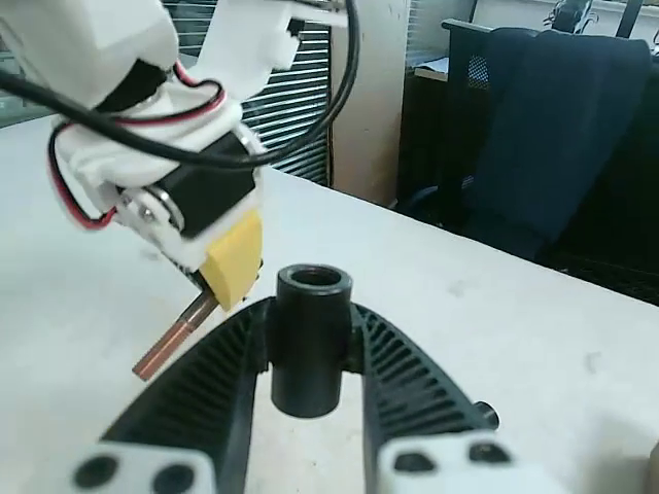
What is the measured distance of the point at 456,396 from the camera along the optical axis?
0.311ft

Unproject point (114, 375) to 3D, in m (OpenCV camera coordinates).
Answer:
(-0.147, 0.084, 0.306)

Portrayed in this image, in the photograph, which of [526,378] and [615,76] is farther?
[615,76]

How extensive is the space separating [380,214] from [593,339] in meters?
0.266

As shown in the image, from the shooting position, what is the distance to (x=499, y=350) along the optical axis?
1.151 ft

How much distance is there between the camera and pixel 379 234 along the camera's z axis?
0.517 meters

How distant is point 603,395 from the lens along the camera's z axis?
31.8 cm

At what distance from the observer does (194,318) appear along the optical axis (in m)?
0.206

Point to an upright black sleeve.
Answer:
[307,339]

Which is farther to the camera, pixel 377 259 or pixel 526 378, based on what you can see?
pixel 377 259

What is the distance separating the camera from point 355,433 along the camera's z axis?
284mm

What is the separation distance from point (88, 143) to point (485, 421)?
0.138 metres

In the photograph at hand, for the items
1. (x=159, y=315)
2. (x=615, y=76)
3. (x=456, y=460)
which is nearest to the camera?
(x=456, y=460)

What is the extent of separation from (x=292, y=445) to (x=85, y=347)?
16.5cm

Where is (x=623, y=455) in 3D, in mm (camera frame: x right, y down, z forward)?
(170, 124, 277)

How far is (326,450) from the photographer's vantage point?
0.272 m

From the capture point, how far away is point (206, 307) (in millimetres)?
207

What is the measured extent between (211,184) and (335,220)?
38.0 cm
